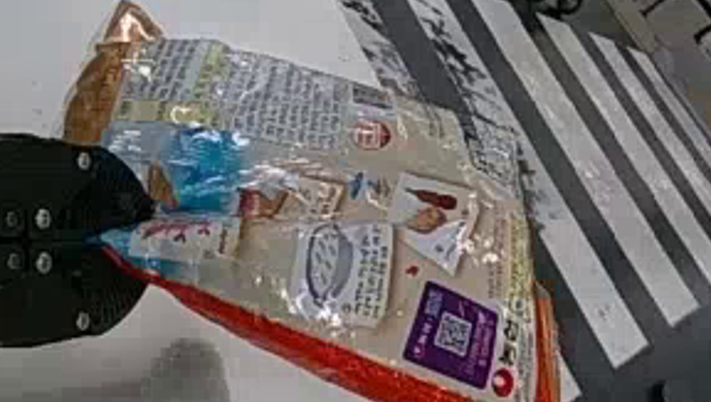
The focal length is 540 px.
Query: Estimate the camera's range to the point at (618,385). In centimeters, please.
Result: ~210.3 centimeters
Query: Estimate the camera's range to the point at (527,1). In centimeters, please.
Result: ~406.4 centimeters
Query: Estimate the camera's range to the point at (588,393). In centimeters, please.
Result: ~194.8 centimeters
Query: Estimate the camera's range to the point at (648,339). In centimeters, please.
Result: ~245.4 centimeters
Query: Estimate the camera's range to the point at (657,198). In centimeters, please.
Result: ~359.6 centimeters
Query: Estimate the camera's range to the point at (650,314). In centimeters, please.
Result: ~261.1 centimeters
